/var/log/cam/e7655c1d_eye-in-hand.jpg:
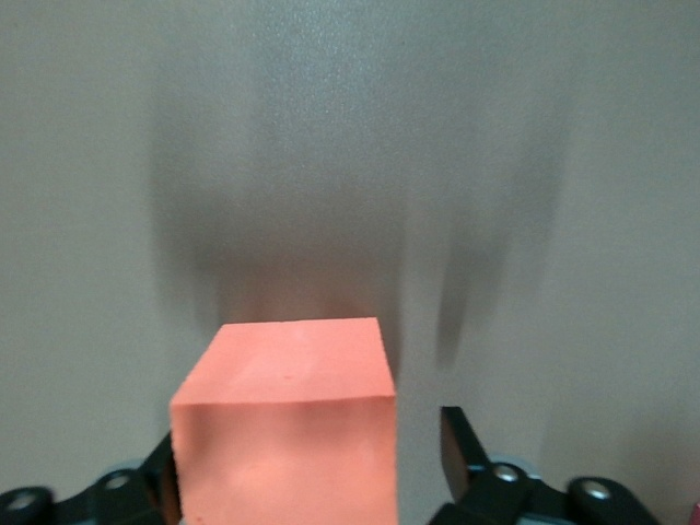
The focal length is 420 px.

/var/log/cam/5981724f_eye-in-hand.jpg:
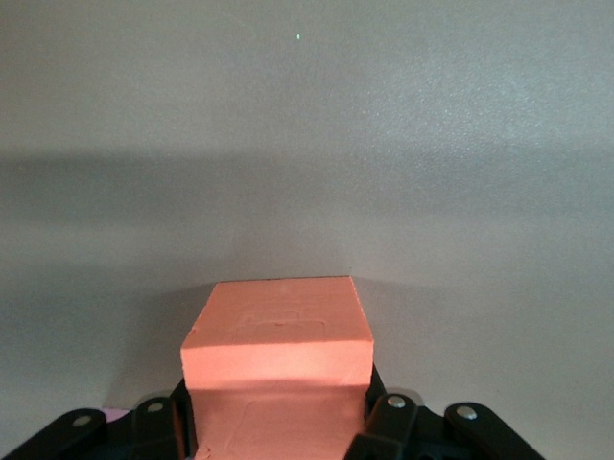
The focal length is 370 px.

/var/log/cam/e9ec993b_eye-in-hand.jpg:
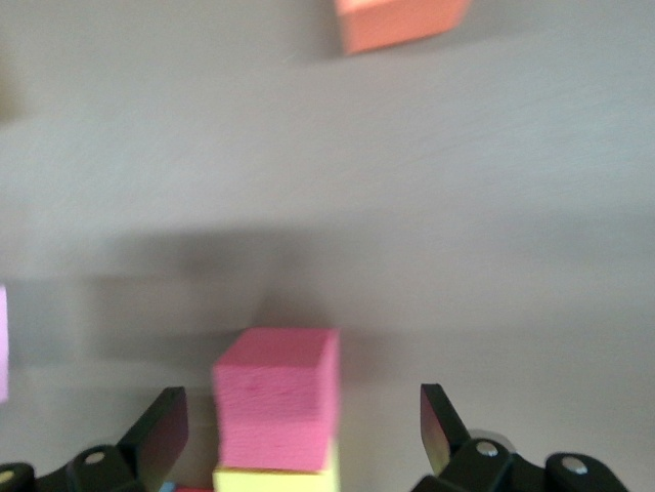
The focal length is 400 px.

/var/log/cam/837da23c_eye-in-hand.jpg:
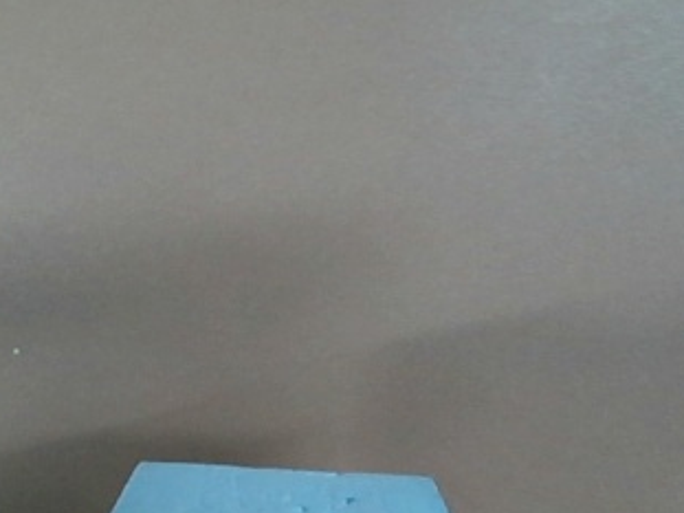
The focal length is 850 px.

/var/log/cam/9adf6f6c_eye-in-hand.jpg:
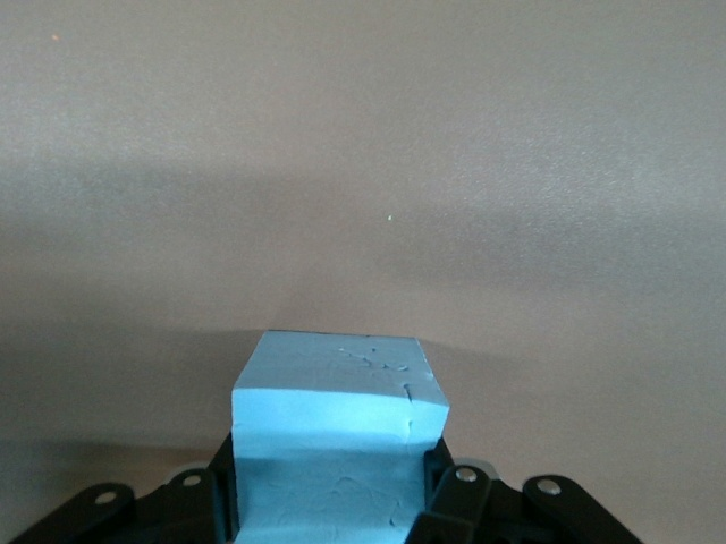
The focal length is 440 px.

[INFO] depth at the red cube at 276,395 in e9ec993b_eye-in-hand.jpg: 211 mm
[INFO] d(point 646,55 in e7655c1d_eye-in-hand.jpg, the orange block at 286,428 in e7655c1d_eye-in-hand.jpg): 175 mm
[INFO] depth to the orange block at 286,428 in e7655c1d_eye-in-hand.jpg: 109 mm
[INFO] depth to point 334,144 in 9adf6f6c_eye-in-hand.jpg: 166 mm
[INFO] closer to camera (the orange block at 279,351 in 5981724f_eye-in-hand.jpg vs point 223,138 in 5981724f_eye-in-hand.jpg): the orange block at 279,351 in 5981724f_eye-in-hand.jpg
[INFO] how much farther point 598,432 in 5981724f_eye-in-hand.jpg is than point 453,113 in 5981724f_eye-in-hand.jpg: 37 mm
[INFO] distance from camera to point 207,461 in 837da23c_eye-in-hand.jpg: 262 mm
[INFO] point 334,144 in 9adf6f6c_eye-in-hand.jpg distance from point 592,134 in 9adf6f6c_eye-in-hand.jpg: 100 mm
